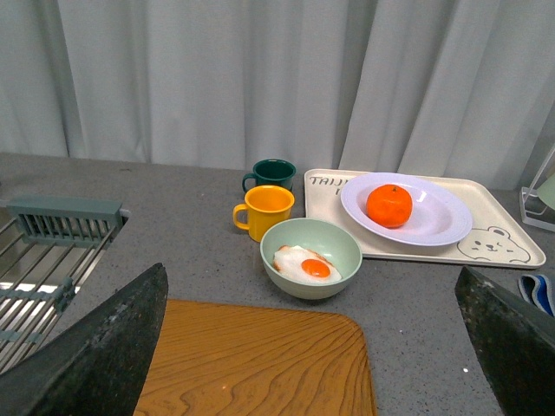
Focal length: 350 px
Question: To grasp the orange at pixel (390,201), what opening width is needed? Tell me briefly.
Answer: The orange at pixel (390,201) has a width of 73 mm.

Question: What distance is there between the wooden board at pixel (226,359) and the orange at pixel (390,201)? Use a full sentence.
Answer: The wooden board at pixel (226,359) and the orange at pixel (390,201) sit about 357 mm from each other.

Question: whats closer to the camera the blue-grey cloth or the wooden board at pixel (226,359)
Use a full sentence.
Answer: Of the wooden board at pixel (226,359) and the blue-grey cloth, the one nearer the lens is the wooden board.

